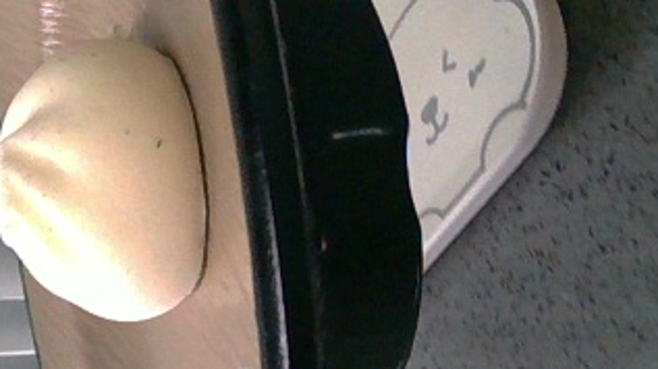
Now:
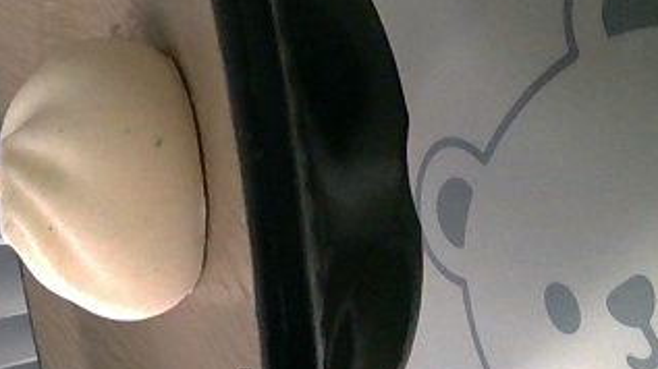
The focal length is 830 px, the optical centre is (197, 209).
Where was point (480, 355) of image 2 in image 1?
hidden
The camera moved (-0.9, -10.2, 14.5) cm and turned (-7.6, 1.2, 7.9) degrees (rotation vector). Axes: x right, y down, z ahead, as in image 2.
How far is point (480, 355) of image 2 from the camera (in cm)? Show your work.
Match in image 1: hidden, so can't triangulate
Depth by eye ≈ 18.3 cm
